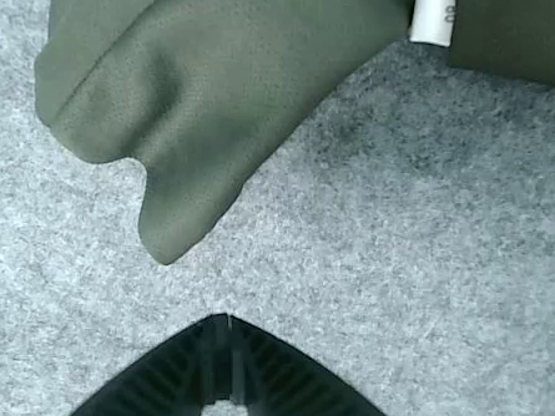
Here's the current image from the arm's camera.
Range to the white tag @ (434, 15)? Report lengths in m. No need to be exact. 0.14 meters.
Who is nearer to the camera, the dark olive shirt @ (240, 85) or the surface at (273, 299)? The dark olive shirt @ (240, 85).
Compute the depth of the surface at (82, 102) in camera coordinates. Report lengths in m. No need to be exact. 0.15 meters.
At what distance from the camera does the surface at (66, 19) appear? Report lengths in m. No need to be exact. 0.14 meters.
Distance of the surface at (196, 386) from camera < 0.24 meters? Yes.
